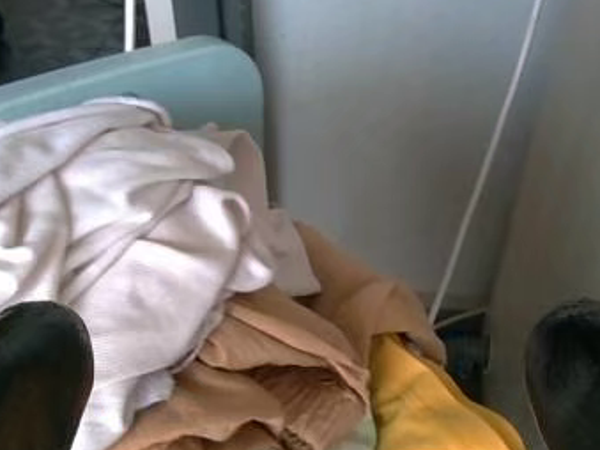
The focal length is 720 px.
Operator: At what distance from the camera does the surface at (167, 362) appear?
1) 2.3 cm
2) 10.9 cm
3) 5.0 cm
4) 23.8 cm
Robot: 4
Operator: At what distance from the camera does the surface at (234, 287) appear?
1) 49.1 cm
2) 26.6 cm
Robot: 2
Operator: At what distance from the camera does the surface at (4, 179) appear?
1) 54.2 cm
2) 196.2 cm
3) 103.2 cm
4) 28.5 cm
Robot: 4
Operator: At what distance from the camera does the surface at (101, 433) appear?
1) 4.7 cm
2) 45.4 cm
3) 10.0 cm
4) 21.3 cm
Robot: 4
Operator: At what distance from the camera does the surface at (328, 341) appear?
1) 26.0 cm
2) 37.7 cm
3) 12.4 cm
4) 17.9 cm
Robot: 1
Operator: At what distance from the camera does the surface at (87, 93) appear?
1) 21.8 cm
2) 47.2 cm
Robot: 2
